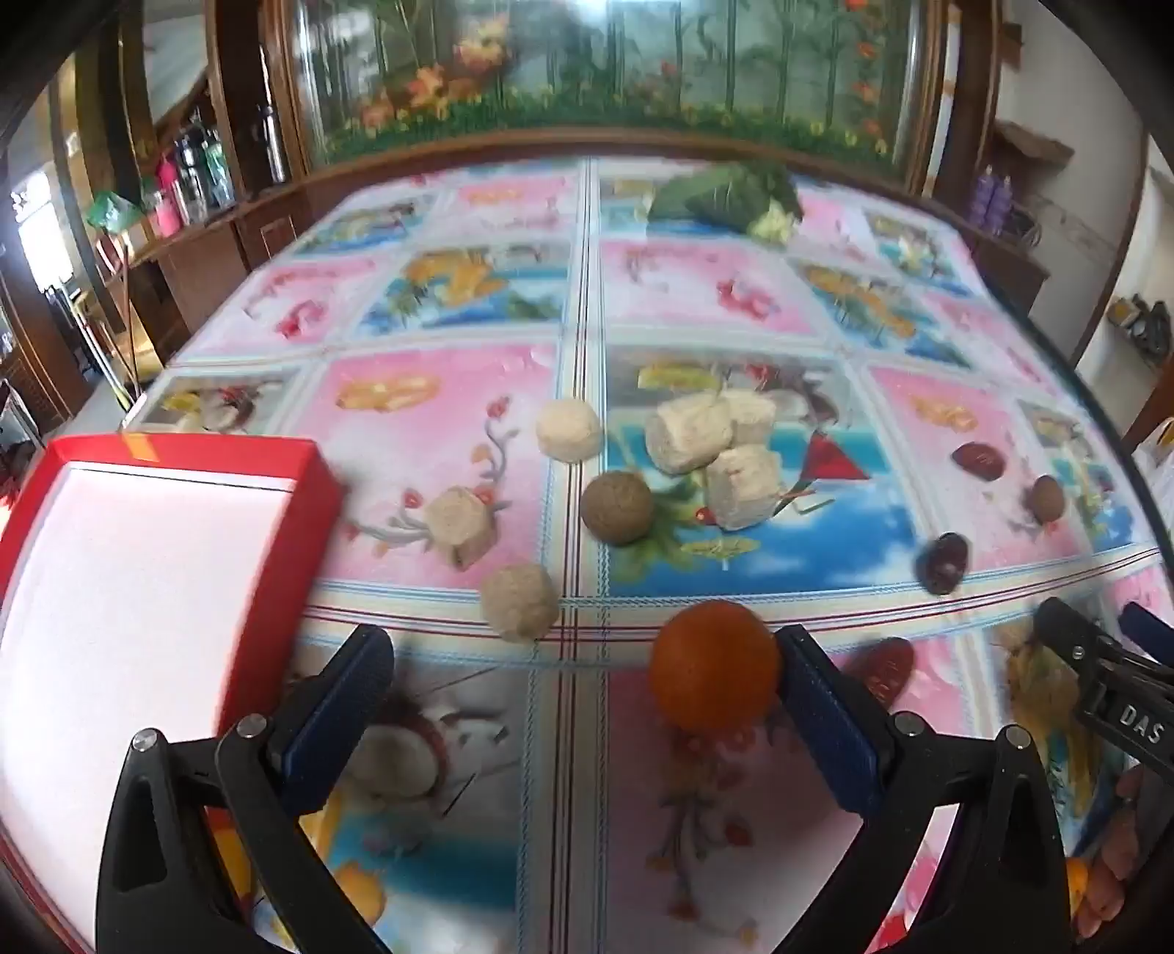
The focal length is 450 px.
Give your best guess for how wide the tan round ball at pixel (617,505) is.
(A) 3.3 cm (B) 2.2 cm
B

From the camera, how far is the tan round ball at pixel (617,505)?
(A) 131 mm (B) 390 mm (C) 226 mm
A

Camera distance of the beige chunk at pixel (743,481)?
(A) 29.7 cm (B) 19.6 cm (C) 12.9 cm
C

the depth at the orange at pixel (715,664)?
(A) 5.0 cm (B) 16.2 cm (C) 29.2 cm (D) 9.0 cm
D

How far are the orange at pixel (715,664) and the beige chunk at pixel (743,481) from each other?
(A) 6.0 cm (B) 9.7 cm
A

